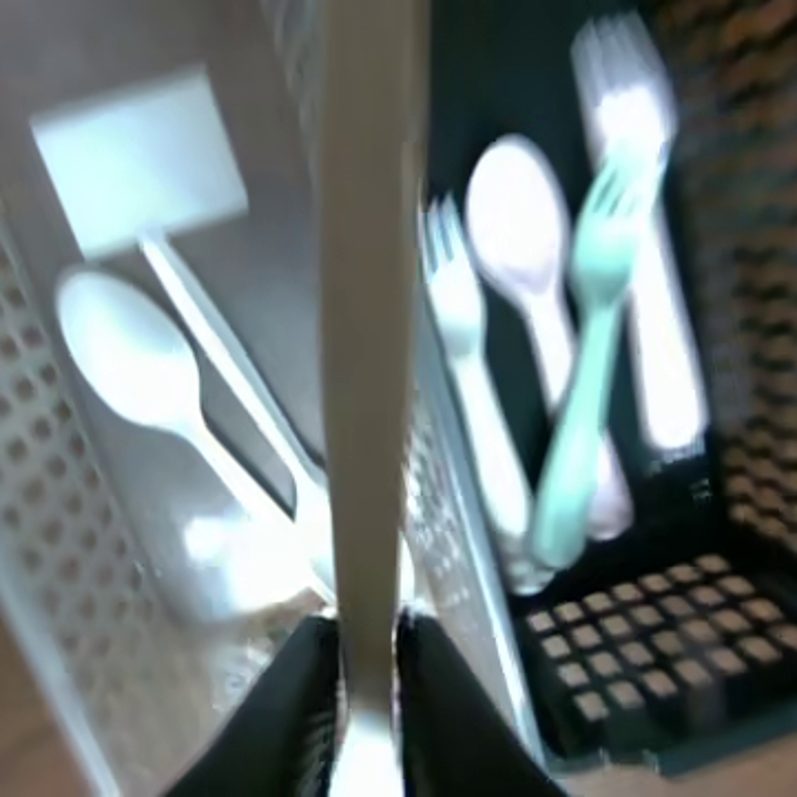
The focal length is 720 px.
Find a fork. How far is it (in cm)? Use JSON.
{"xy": [454, 295], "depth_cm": 25.7}
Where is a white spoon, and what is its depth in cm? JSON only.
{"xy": [125, 342], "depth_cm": 25.2}
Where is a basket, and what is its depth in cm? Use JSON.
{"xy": [711, 616], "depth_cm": 25.9}
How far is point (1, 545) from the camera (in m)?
0.182
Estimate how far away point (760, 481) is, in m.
0.262
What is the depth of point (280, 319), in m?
0.263
